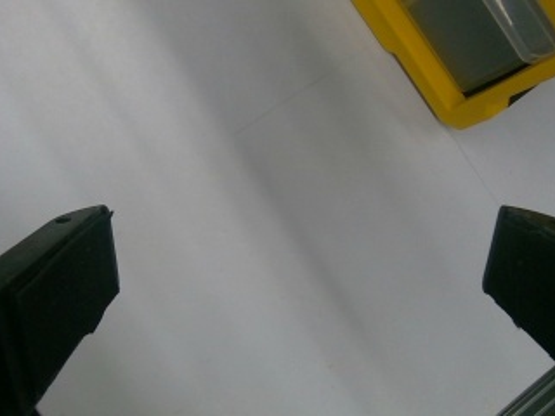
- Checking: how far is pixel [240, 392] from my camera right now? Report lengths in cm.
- About 25.6 cm from the camera.
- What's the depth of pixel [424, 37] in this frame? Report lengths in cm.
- It's roughly 25.4 cm from the lens.
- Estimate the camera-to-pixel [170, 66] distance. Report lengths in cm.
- 25.8 cm.
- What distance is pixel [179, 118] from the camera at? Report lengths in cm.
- Maybe 25.8 cm.
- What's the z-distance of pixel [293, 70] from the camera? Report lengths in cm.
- That's 27.0 cm.
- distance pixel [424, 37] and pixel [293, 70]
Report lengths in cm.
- Roughly 8.9 cm.
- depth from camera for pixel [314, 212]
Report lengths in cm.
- I'd say 26.8 cm.
